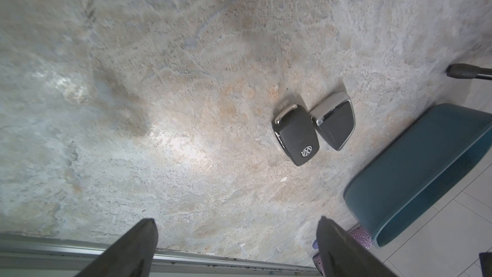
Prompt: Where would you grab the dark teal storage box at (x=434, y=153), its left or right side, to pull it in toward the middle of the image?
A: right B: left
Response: B

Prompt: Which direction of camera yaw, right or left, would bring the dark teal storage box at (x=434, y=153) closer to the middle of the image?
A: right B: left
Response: A

